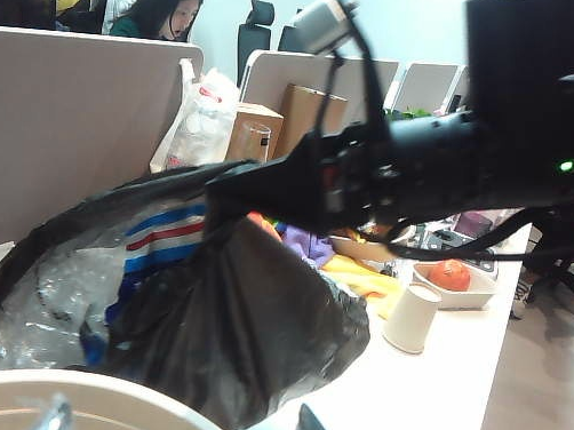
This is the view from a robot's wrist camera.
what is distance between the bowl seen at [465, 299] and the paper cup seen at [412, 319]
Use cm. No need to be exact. 25
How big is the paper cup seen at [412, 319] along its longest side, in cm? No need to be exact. 11
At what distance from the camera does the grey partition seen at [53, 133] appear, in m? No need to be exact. 0.77
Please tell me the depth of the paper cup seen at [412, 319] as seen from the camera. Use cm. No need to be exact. 85
